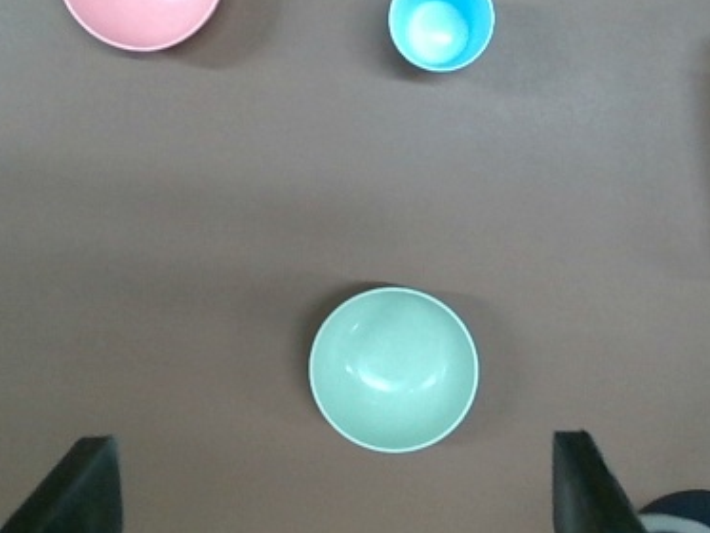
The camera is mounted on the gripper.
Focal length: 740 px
Operator: Am I right that the green bowl near column 393, row 353 is wider than 32 centimeters?
Robot: no
